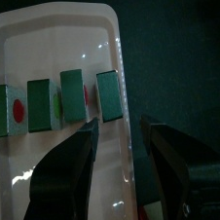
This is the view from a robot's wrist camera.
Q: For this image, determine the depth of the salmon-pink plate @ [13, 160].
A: 17.0 centimeters
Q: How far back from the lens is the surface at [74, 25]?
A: 18.7 centimeters
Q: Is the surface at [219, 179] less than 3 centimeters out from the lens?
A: no
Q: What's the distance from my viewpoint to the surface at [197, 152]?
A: 7.8 centimeters
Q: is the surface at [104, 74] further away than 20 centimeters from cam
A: no
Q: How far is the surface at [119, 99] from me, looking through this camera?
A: 15.1 centimeters
